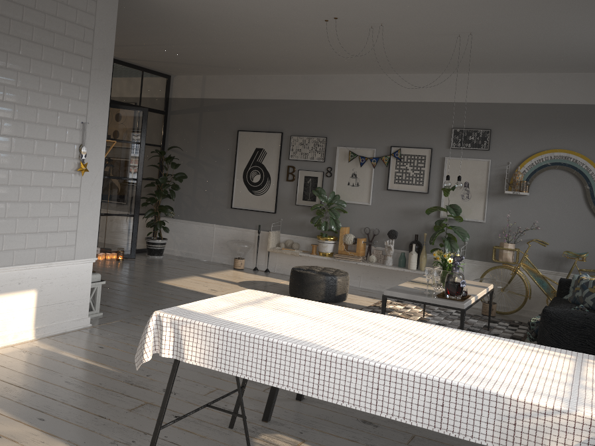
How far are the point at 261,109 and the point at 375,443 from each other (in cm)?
645

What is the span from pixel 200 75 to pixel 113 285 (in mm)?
4099

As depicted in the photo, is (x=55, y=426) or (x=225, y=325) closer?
(x=225, y=325)

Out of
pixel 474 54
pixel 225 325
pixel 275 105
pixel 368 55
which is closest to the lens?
pixel 225 325

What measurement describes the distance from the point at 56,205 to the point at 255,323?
277 centimetres

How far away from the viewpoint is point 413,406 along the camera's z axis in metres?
2.10

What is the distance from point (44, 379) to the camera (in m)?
3.85

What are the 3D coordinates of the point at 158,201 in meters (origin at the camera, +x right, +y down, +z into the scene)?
(-2.35, -0.36, 9.91)

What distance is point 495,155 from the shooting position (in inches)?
292

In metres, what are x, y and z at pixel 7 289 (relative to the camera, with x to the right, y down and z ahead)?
(-2.16, 0.50, 4.42)

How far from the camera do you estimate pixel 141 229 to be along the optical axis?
9.66 meters

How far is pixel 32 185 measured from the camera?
4.46m

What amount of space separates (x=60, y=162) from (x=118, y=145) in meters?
4.22

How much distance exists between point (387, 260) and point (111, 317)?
3.80 metres

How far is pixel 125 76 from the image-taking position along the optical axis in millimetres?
8906

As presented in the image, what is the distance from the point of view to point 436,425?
2067mm

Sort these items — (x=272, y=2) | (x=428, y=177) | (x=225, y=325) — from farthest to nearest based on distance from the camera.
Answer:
(x=428, y=177) > (x=272, y=2) > (x=225, y=325)

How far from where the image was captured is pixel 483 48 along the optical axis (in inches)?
242

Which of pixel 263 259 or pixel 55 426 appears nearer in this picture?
pixel 55 426

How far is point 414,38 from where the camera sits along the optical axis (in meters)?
5.98

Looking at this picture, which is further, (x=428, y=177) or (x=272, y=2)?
(x=428, y=177)

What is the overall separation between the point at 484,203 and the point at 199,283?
3.76 m

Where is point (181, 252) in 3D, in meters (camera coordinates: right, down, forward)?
(-1.92, 0.49, 9.75)
